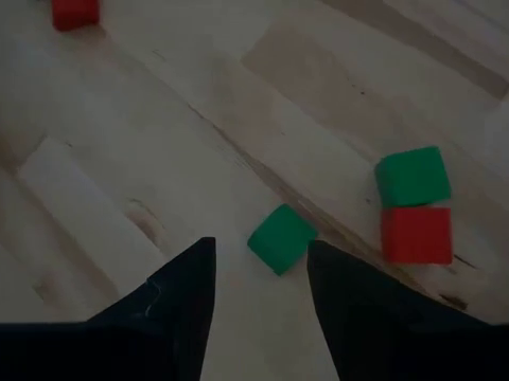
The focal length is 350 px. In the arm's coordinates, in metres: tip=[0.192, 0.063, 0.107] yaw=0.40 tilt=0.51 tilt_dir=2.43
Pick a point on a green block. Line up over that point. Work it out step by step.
Green block: at (282, 238)
Where the gripper would land: (291, 238)
Gap right in the picture ≈ -0.006 m
Gap up in the picture ≈ -0.001 m
Picture right, in the arm's axes = (cos(yaw), sin(yaw)) = (cos(0.40), sin(0.40)) = (0.921, 0.389)
Picture up, in the arm's axes = (-sin(yaw), cos(yaw)) = (-0.389, 0.921)
Move = gap right * picture right + gap up * picture up = -0.006 * (0.921, 0.389) + (-0.001) * (-0.389, 0.921) = (-0.005, -0.003) m
Target = tip + move = (0.192, 0.063) + (-0.005, -0.003) = (0.187, 0.060) m
Distance to move = sqrt((-0.005)^2 + (-0.003)^2) = 0.006 m
Lined up to begin with (within 0.02 m)? 0.006 < 0.02, so yes
